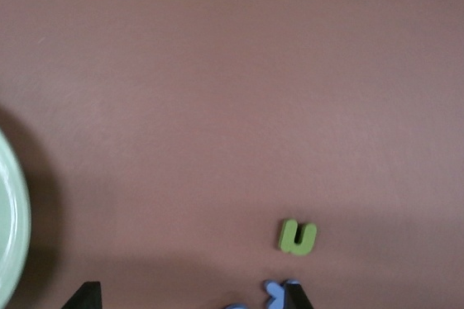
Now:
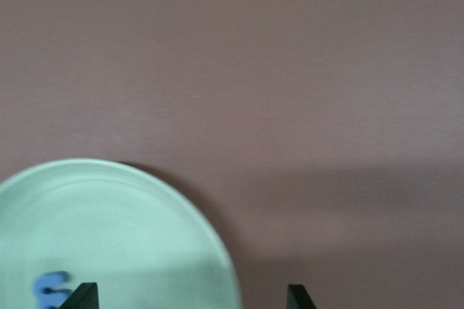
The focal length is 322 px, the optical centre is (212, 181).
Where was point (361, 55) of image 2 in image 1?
[195, 33]
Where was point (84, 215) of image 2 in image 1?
out of view
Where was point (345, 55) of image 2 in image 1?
[181, 30]
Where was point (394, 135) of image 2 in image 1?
[213, 110]
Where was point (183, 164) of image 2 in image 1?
[16, 103]
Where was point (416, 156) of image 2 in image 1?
[230, 133]
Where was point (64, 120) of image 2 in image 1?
out of view
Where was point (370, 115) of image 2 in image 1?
[194, 88]
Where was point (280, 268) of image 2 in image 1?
[92, 217]
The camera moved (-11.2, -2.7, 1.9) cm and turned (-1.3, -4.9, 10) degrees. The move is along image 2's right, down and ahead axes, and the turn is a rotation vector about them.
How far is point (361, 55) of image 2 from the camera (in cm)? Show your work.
Same point in image 1: (195, 33)
Lens distortion: small
Corrected for the turn = (195, 33) rotated by (1.3, 4.9, -10) degrees = (196, 28)
Shift in x = 196 - 361 = -165 px
Pixels from centre = 196 - 212 = -16 px
Depth = (focal length × move right - pixels from centre × move ahead) / shift = (322 × (-11.2) - (-16) × 1.9) / (-165) = (-3606.4 - (-30.4)) / (-165) = -3576 / (-165) = 21.7 cm
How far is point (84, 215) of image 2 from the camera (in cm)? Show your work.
Same point in image 1: out of view, so can't triangulate
Estimated depth ≈ 22.9 cm
